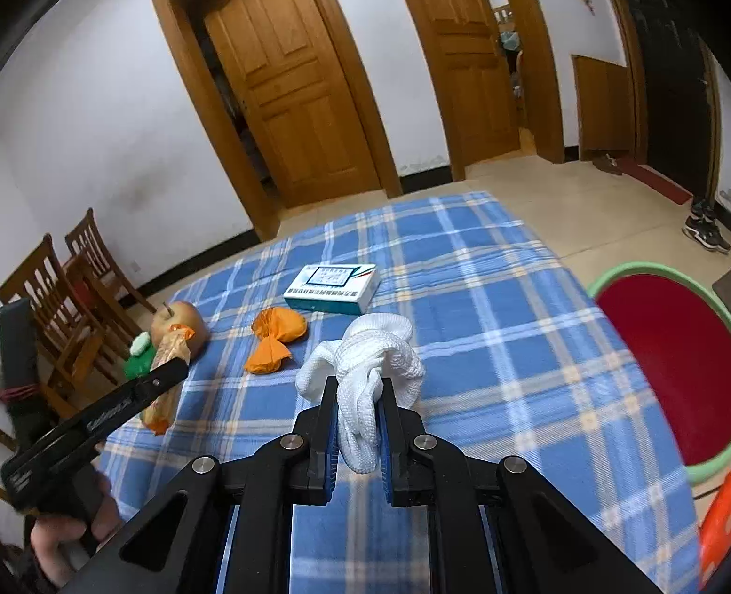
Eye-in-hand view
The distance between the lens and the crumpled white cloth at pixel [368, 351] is 5 inches.
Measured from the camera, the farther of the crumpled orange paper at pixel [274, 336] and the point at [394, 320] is the crumpled orange paper at pixel [274, 336].
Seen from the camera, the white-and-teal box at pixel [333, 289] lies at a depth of 11 inches.
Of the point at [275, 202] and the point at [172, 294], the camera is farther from the point at [275, 202].
